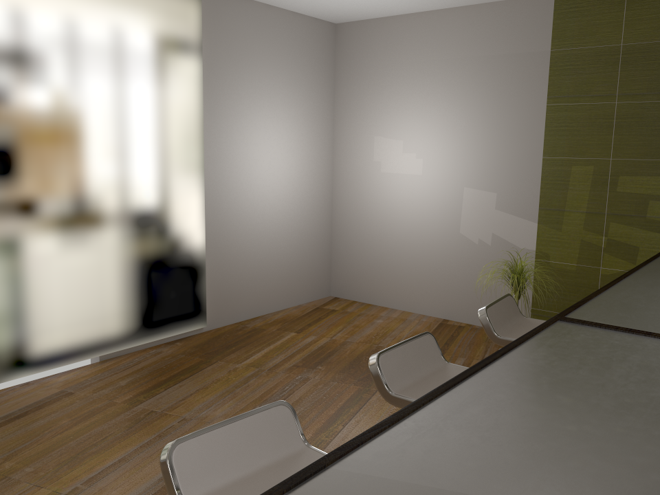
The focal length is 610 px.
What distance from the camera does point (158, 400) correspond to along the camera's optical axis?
371 centimetres

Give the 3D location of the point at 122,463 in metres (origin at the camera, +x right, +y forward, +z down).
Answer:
(-1.01, 2.96, 1.05)

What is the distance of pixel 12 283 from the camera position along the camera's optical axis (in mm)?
3801

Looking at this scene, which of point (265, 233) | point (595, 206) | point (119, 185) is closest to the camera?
point (119, 185)

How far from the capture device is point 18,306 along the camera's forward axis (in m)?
3.84

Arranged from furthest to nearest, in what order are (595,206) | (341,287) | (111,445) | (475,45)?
(341,287) > (475,45) > (595,206) > (111,445)

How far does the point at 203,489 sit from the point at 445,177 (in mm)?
4443

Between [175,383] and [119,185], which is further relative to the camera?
[119,185]

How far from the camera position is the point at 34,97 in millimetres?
3781

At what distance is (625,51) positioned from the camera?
4.46 m

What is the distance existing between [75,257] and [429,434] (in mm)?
3746

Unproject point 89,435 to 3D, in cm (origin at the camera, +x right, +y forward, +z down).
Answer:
(-128, 324, 100)

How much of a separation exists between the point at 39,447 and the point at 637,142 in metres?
4.37

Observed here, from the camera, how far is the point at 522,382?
3.48 feet

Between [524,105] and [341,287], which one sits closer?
[524,105]

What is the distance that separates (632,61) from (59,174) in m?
4.08

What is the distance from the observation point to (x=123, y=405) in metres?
3.63

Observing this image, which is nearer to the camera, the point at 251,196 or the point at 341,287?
the point at 251,196

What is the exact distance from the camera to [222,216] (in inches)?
202

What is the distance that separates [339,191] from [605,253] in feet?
8.58

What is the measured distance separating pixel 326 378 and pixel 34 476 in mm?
1870

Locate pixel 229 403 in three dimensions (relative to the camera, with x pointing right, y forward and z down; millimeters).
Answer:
(-608, 3678, 945)

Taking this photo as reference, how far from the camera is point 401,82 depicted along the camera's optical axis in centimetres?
564
